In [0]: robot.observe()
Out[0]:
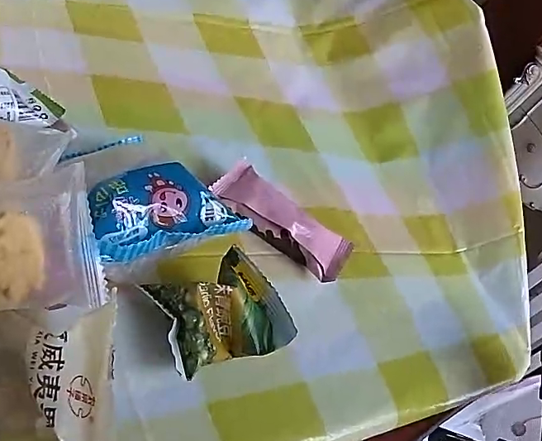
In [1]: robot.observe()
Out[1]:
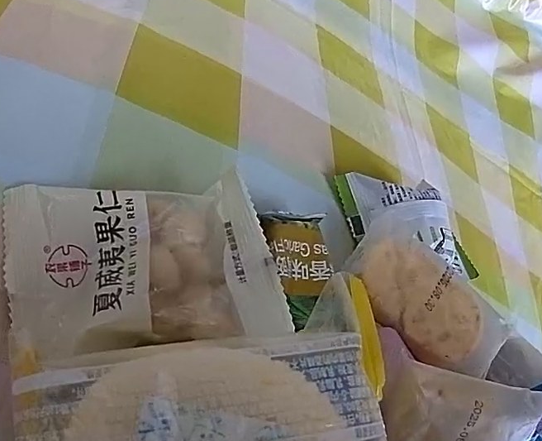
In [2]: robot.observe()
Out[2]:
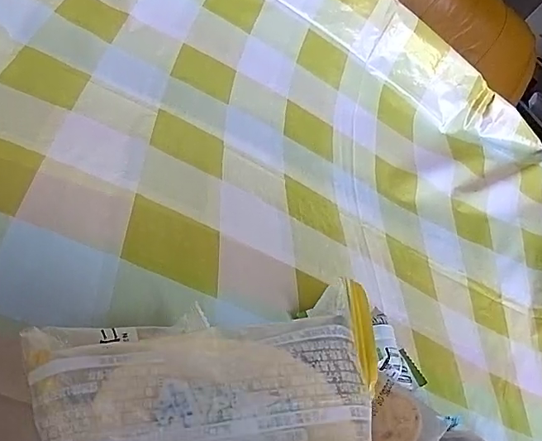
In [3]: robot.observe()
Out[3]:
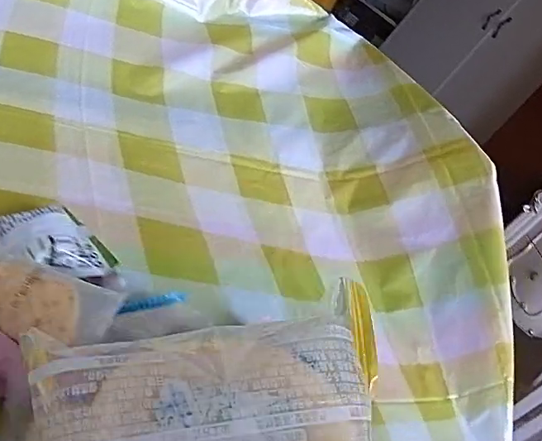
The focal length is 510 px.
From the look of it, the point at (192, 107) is 0.50 meters from the camera.
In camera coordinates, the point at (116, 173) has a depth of 0.38 meters.
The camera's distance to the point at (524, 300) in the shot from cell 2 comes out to 0.53 meters.
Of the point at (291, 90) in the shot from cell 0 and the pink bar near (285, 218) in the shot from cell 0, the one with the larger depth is the point at (291, 90) in the shot from cell 0.
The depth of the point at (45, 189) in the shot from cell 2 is 0.25 meters.
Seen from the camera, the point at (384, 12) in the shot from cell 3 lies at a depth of 2.60 meters.
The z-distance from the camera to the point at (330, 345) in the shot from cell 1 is 0.10 meters.
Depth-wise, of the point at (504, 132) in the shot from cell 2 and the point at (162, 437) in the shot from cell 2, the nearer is the point at (162, 437) in the shot from cell 2.
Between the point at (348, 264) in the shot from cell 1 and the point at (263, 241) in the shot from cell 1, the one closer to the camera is the point at (263, 241) in the shot from cell 1.
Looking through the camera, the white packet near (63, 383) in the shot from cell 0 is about 0.13 meters away.
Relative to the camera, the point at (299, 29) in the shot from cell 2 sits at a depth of 0.53 meters.
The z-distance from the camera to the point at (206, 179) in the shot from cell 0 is 0.29 meters.
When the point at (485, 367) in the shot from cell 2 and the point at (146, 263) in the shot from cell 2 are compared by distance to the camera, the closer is the point at (146, 263) in the shot from cell 2.
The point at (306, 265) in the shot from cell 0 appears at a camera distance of 0.28 meters.
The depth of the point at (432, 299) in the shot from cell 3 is 0.47 meters.
